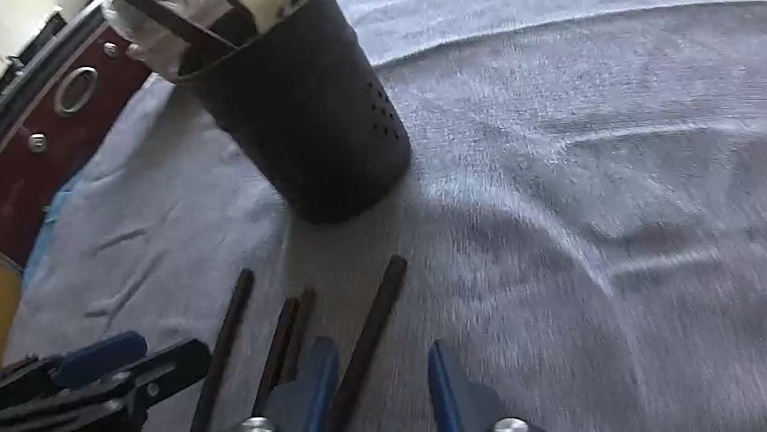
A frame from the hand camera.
> Is the dark utensil cup seen at x=301, y=99 small enough across to fit a 2.8 cm opening? Reply YES or NO.
NO.
